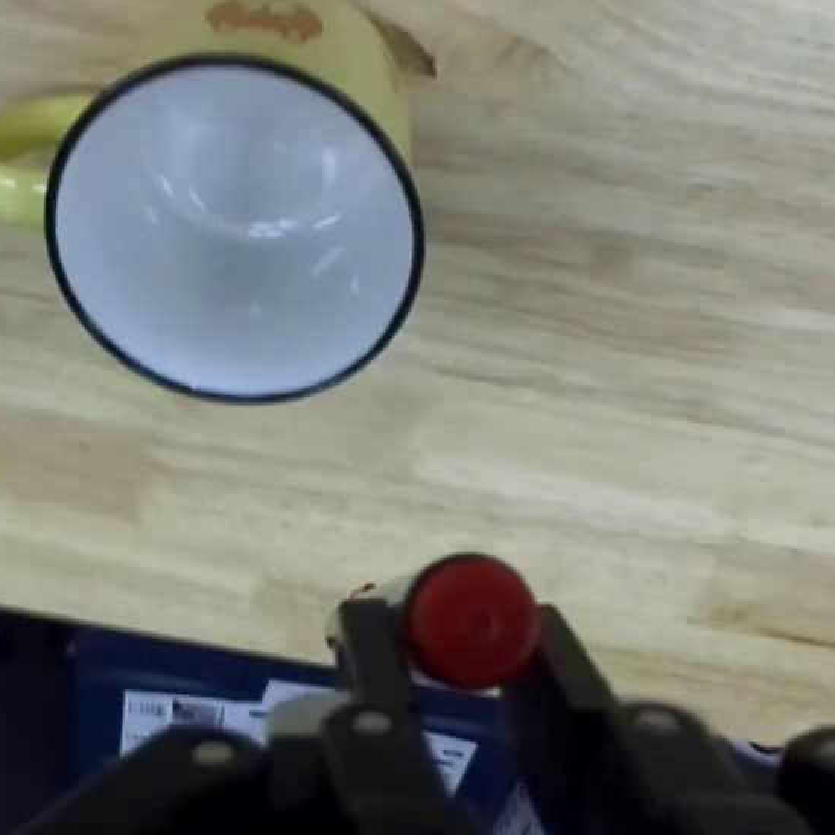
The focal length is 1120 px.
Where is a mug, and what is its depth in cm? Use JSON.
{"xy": [225, 210], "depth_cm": 35.3}
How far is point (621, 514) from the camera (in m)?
0.445
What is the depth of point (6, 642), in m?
1.250
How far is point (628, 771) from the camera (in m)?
0.118
